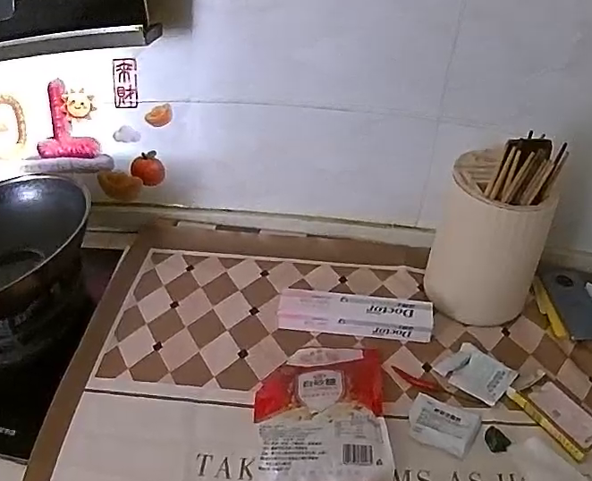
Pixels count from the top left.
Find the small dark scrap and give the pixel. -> (499, 439)
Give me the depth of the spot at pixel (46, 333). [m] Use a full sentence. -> The z-distance from the camera to the spot at pixel (46, 333) is 0.652 metres.
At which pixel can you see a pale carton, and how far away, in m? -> (445, 426), 0.573 metres
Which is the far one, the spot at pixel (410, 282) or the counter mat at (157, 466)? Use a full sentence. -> Comparing how far the spot at pixel (410, 282) and the counter mat at (157, 466) are from the camera, the farther is the spot at pixel (410, 282).
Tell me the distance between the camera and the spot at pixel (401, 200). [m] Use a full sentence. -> The depth of the spot at pixel (401, 200) is 0.819 metres.
